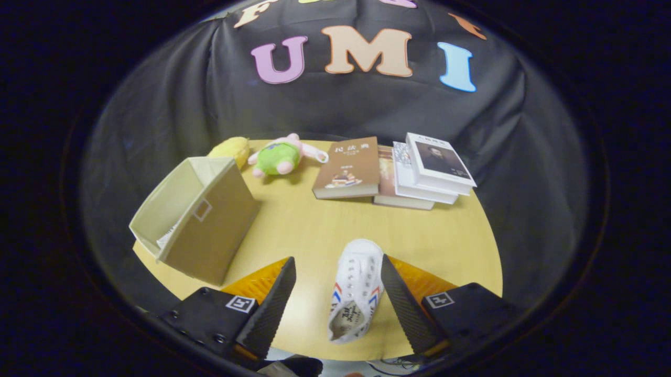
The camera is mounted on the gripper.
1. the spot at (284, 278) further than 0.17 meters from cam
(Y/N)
N
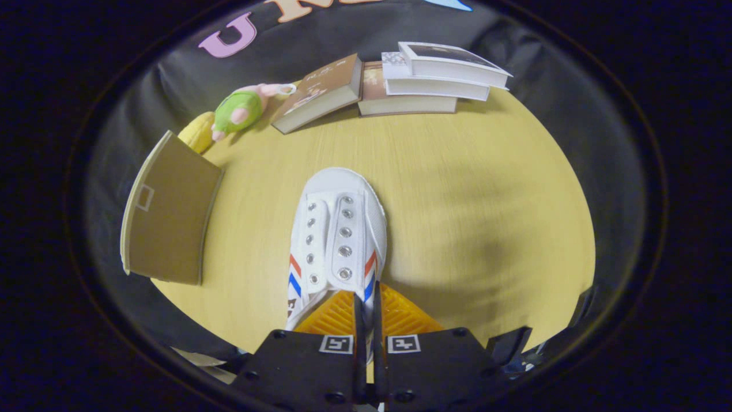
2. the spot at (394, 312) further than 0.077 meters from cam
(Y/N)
Y
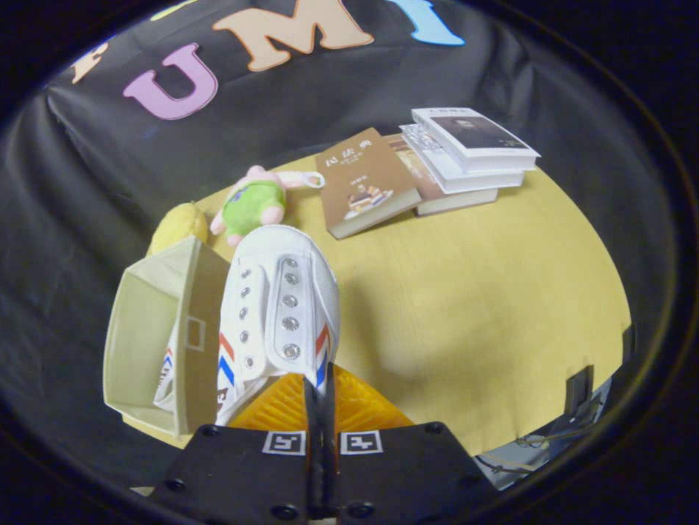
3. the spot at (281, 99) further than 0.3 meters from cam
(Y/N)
Y
